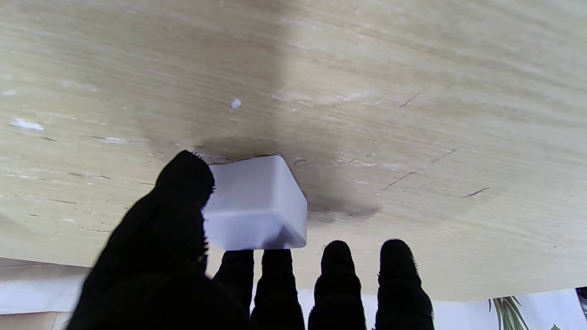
The camera's distance to the small white cap at pixel column 255, row 206 comes out to 10.5 cm.
Along the camera's viewing axis, the point at column 404, row 65 is 8.1 cm out.
Measured from the camera, the point at column 457, row 88 is 8.7 cm away.
As for the point at column 513, row 236 and the point at column 122, row 161, the farther away is the point at column 513, row 236.
Taking depth into account, the point at column 457, row 88 and the small white cap at pixel column 255, row 206 are 8.7 cm apart.
Along the optical axis, the point at column 439, row 239 is offset behind the point at column 496, row 148 by 10.5 cm.
The segment joining the point at column 122, row 161 and the point at column 439, row 239 has a length of 24.9 cm.
From the lens, the point at column 21, row 252 is about 35.2 cm away.
